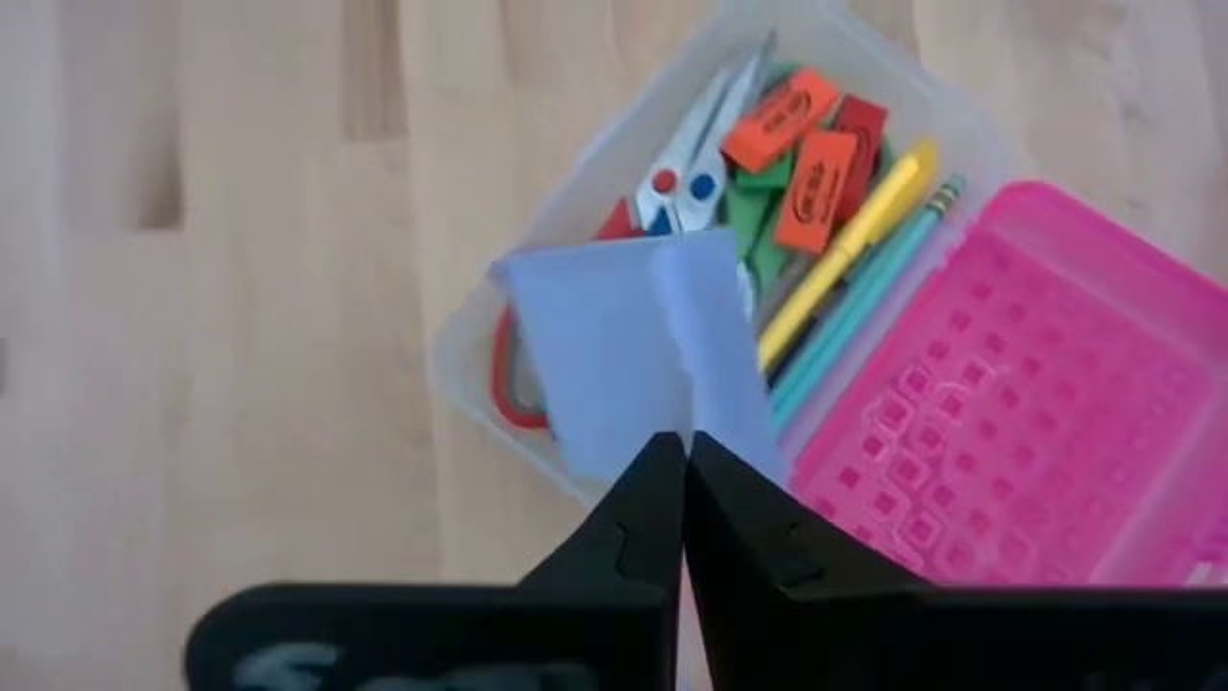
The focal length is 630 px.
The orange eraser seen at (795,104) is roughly 2.3 cm across.
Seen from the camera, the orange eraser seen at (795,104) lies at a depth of 25.1 cm.
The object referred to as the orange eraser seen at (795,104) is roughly 4.9 cm long.
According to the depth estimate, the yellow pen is 25.5 cm from the camera.
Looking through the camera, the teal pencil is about 25.3 cm away.
